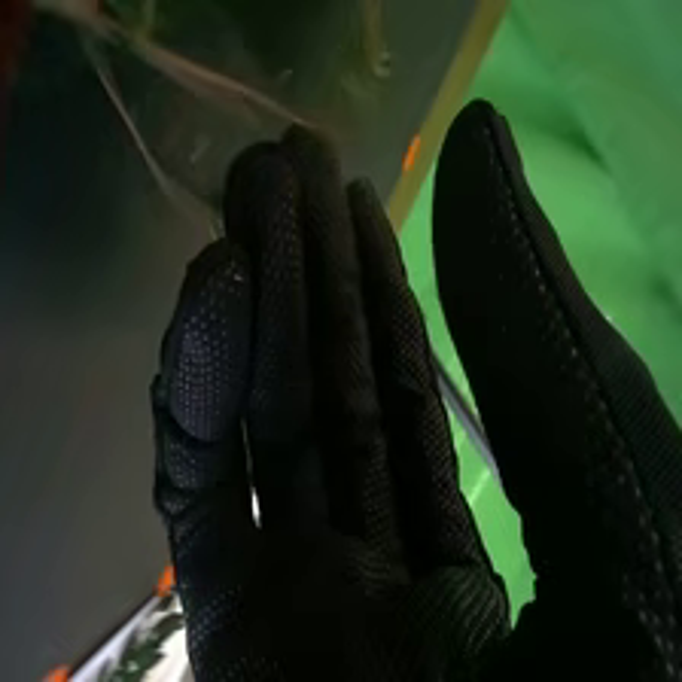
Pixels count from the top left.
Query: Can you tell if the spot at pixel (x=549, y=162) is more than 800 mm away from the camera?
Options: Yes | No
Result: Yes
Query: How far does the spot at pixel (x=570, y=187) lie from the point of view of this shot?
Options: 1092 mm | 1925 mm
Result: 1092 mm
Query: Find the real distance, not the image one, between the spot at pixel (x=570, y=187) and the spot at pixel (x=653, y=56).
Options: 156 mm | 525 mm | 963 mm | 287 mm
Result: 287 mm
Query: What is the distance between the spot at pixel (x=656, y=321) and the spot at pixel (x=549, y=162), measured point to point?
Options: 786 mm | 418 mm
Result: 418 mm
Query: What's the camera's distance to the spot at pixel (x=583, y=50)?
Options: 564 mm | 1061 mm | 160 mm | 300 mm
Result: 1061 mm
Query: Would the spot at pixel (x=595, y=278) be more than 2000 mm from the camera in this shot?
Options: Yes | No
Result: No
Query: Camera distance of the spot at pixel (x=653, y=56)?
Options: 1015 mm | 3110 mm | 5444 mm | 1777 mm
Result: 1015 mm
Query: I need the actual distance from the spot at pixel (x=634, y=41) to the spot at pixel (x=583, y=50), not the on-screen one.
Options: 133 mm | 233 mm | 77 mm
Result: 133 mm
